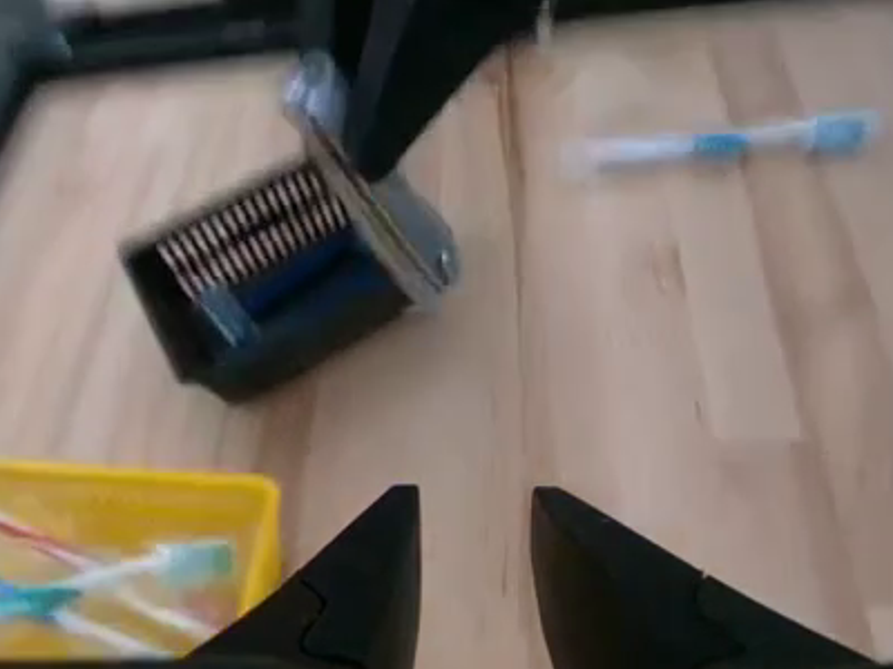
- Measured only along the gripper's pointing direction, how far away from the fingertips is the black basket near x=262, y=304? Roughly is fine.
- Roughly 318 mm.
- Which way, and how far, should the hand shift sideways to be centered on the black basket near x=262, y=304? Roughly is fine.
- Left by 99 mm.
